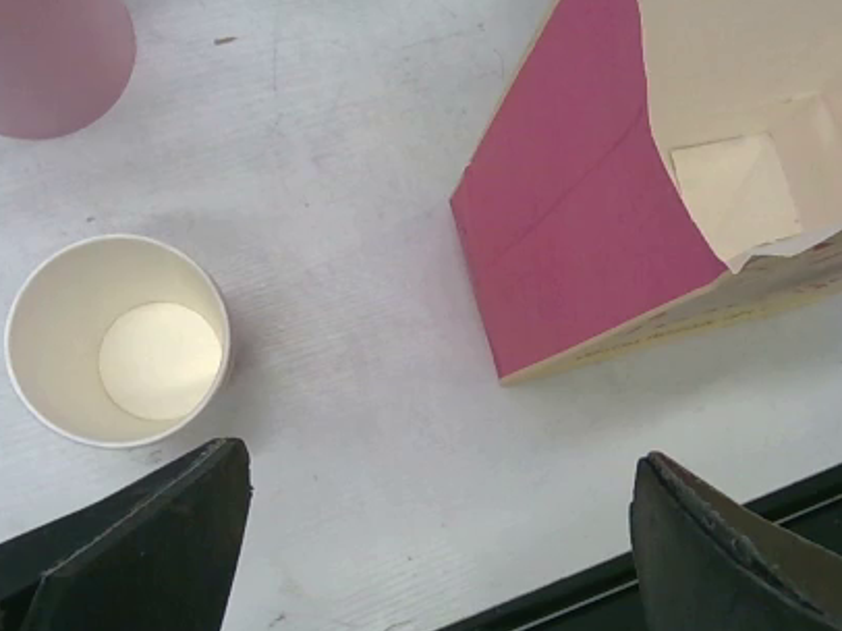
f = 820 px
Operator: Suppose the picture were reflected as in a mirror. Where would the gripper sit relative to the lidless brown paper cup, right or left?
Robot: Left
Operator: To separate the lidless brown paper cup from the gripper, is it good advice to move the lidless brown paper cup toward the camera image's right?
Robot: No
